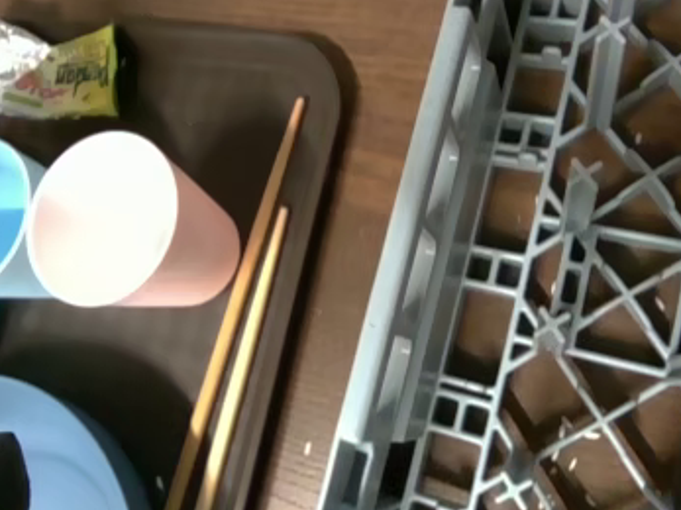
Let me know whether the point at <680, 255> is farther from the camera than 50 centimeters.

No

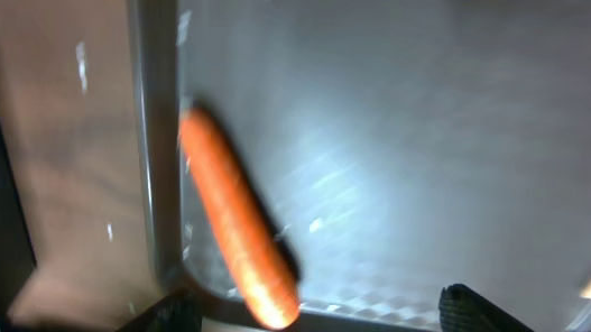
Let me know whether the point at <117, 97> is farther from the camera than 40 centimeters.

No

